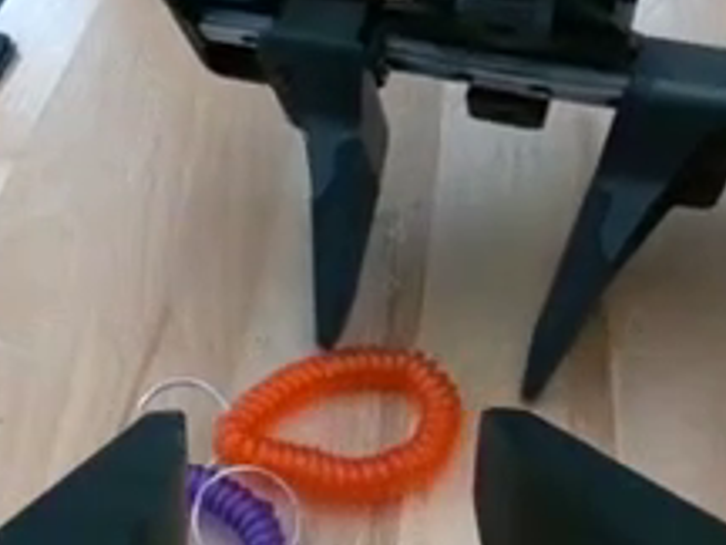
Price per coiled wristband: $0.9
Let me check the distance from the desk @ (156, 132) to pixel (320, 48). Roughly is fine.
11 cm
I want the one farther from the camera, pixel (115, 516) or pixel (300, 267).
pixel (300, 267)
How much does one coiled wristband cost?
One coiled wristband costs $0.9.
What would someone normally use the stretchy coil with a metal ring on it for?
It is normally worn around the wrist to keep keys handy.
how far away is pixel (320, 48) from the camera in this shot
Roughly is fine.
27 cm
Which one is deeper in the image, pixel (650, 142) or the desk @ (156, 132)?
the desk @ (156, 132)
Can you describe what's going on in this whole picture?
A dark gripper with two tapered fingers reaches down over a pale wooden surface. Below it lie a bright orange coiled band and part of a purple one, with thin metal rings beside them. Two more dark tips poke in from the bottom corners of the view.
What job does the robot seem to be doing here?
Picking up a coiled band
